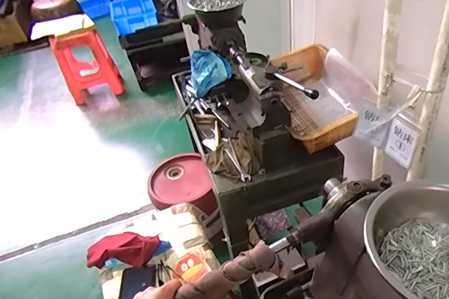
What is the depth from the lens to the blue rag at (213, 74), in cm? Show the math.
Edges: (199, 49), (199, 98)
Real size parallel to the image plane ≈ 14.0 cm
Size in pixels = 98 - 49 = 49 px
Focal length ≈ 340 px
Depth = focal length * real size / size in pixels = 340 * 14.0 / 49 = 97.1 cm
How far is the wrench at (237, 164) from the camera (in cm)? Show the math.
Edges: (225, 149), (248, 181)
Real size parallel to the image plane ≈ 10.8 cm
Size in pixels = sqrt((248 - 225)^2 + (181 - 149)^2) = 39 px
Depth = focal length * real size / size in pixels = 340 * 10.8 / 39 = 94.2 cm
